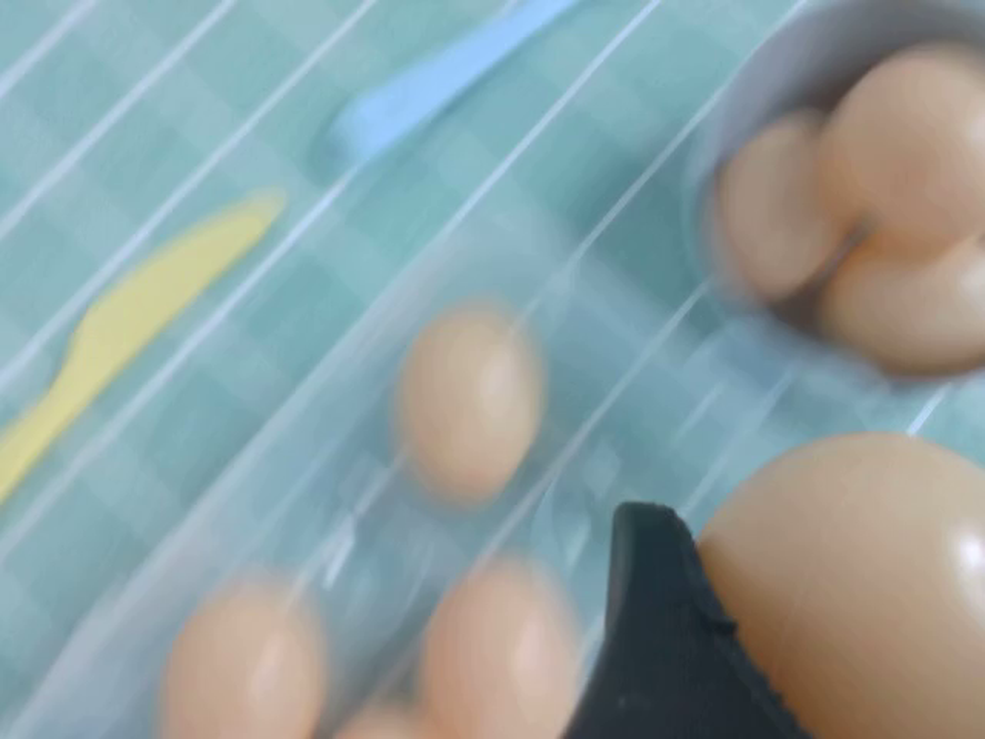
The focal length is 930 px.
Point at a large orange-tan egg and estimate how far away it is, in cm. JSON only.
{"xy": [470, 393], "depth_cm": 27.1}
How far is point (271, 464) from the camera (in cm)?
30.7
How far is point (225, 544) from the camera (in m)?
0.30
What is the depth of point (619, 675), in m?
0.07
